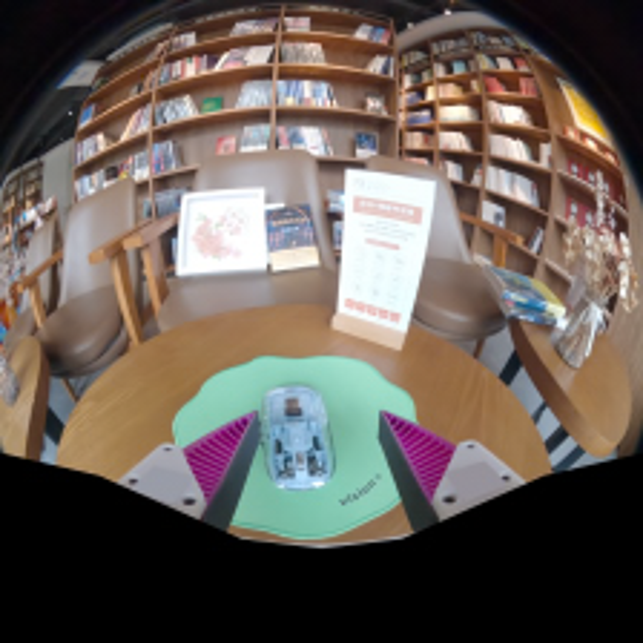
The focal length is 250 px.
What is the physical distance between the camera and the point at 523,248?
61.72 inches

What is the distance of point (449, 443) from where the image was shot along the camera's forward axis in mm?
100

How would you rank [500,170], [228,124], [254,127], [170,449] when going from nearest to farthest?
[170,449]
[254,127]
[228,124]
[500,170]

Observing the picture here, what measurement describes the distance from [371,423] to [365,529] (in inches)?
4.39

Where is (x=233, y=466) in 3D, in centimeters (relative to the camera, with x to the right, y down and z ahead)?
(-4.0, 6.7, 9.6)

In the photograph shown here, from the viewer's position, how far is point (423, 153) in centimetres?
268.2

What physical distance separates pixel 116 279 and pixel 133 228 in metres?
0.21

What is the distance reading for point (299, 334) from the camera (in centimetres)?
35.1

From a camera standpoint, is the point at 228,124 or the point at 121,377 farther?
the point at 228,124

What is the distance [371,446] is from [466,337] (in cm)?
55.5

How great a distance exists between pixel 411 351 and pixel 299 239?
22.65 inches

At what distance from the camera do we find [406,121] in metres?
2.58

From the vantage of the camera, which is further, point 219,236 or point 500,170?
point 500,170

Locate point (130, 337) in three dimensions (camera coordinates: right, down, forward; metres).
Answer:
(-0.592, 0.052, 0.608)

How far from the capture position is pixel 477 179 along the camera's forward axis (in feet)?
5.94

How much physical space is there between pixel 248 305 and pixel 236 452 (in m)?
0.52

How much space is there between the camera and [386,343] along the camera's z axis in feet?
1.11

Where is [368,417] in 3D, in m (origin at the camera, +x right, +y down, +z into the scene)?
(0.048, 0.099, 0.241)

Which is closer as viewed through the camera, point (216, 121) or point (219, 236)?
point (219, 236)

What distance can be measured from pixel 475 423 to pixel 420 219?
0.24 metres

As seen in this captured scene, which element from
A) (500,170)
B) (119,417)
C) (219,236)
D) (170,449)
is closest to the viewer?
(170,449)

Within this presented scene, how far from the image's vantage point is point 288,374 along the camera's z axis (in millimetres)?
286

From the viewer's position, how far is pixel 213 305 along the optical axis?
0.59 metres
